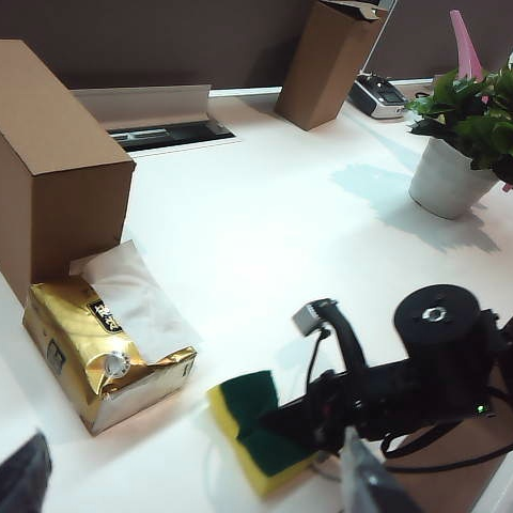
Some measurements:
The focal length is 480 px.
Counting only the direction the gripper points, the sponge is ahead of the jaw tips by 22.5cm.
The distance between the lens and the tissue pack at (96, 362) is 40.2cm.
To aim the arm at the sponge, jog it 3.3cm right and 28.4cm down.
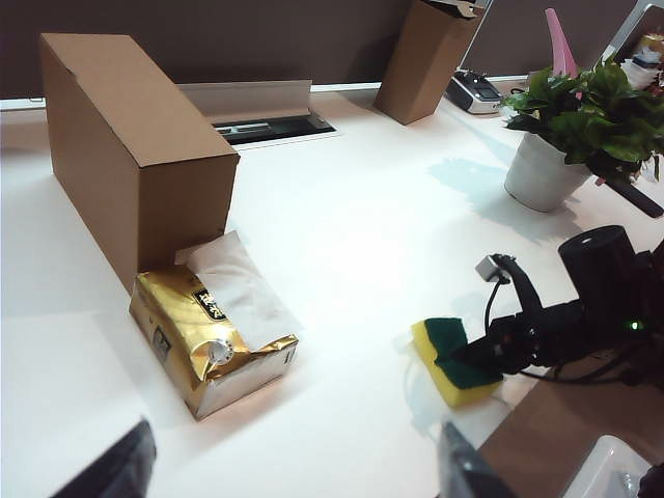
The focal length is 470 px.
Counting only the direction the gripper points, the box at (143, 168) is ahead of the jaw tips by 29.1cm.
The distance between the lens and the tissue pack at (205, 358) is 39.7cm.
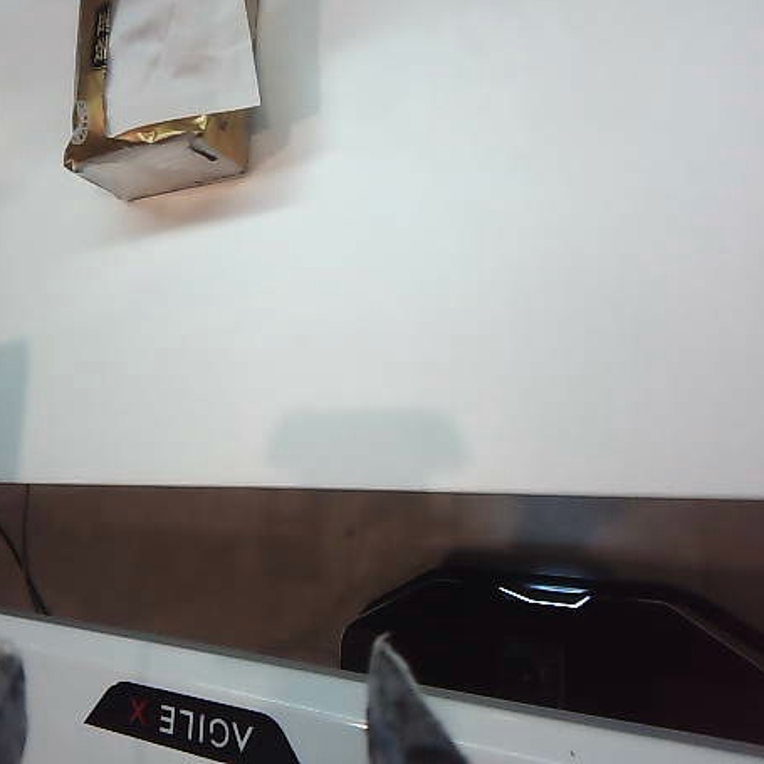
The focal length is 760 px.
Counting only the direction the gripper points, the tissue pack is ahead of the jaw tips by 34.4cm.
